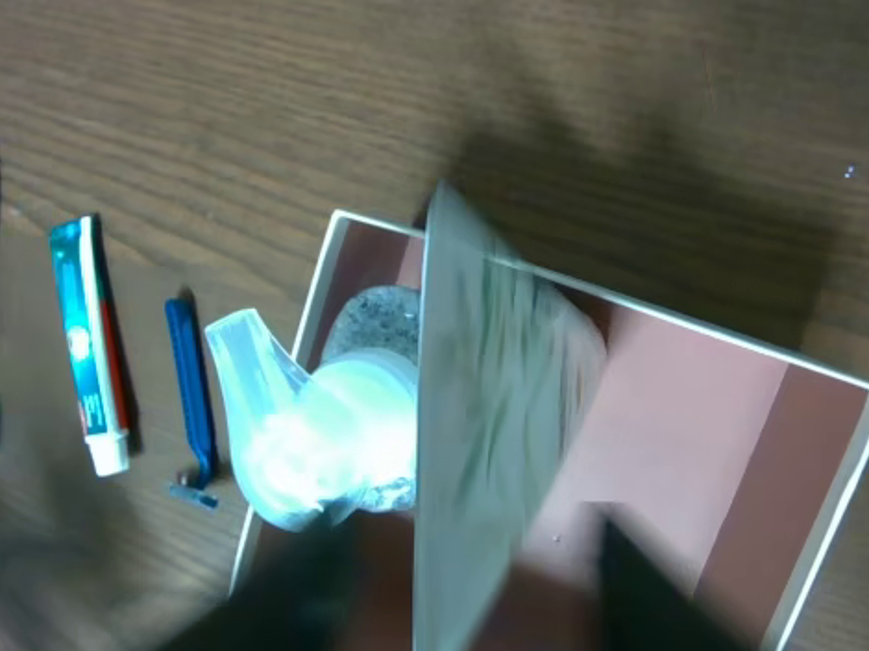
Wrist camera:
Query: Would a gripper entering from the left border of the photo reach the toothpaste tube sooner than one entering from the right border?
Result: Yes.
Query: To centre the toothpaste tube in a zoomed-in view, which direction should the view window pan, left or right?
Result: Left.
